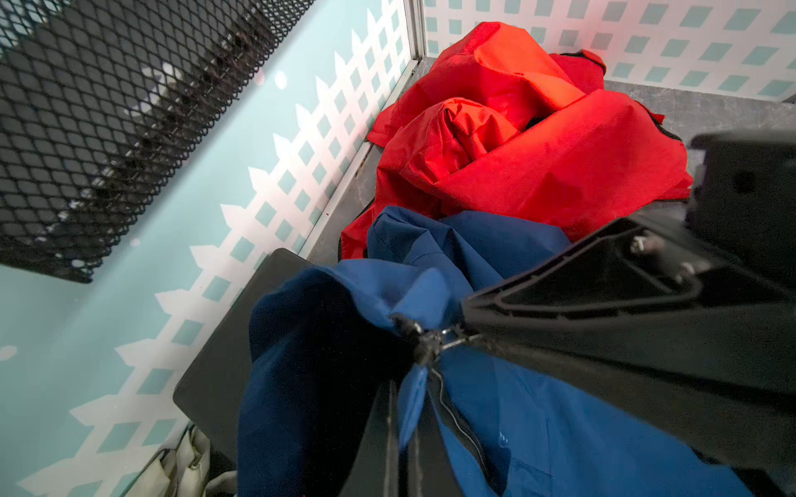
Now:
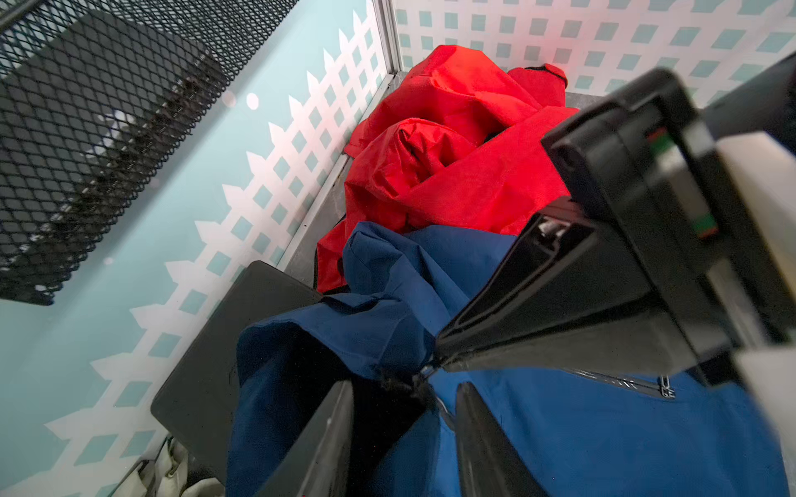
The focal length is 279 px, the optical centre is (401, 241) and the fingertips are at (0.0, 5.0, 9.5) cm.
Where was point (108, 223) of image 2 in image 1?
[151, 193]
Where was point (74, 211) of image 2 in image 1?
[116, 177]
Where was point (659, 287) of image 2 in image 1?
out of view
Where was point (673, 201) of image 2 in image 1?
out of view
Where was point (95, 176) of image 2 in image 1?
[139, 138]
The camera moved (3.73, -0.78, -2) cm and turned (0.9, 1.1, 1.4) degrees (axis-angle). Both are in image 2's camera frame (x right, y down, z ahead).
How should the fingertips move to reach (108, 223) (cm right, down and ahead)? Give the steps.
Same point in image 1: (151, 193)
Lens distortion: small
With the camera's turn undone = (151, 193) rotated by (-0.9, -1.1, -1.4) degrees = (141, 203)
Parallax in x = 141 - 108 = 33 px
Pixels from centre = 141 - 401 = -260 px
Depth = (focal length * move right - pixels from centre * move ahead) / parallax = (279 * 3.73 - (-260) * (-2)) / 33 = (1040.67 - 520) / 33 = 520.67 / 33 = 15.8 cm
Right of the camera = (x - centre x) * depth / focal length = (108 - 401) * 15.8 / 279 = -16.6 cm
Down from the camera = (y - centre y) * depth / focal length = (223 - 241) * 15.8 / 279 = -1.0 cm
From the fingertips = (right, down, depth) - fingertips = (-16.6, -1.0, 15.8) - (0.0, 5.0, 9.5) = (-16.6, -6.0, 6.3) cm
Between the fingers? no
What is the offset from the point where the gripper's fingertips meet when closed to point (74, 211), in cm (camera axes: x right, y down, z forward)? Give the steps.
Same point in image 1: (116, 177)
Lens distortion: small
With the camera's turn undone = (116, 177) rotated by (-0.9, -1.1, -1.4) degrees = (104, 188)
Parallax in x = 104 - 74 = 30 px
Pixels from centre = 104 - 401 = -297 px
Depth = (focal length * move right - pixels from centre * move ahead) / parallax = (279 * 3.73 - (-297) * (-2)) / 30 = (1040.67 - 594) / 30 = 446.67 / 30 = 14.9 cm
Right of the camera ≈ -17.6 cm
Down from the camera ≈ -1.5 cm
From the fingertips = (right, down, depth) - fingertips = (-17.6, -1.5, 14.9) - (0.0, 5.0, 9.5) = (-17.6, -6.5, 5.4) cm
Between the fingers? no
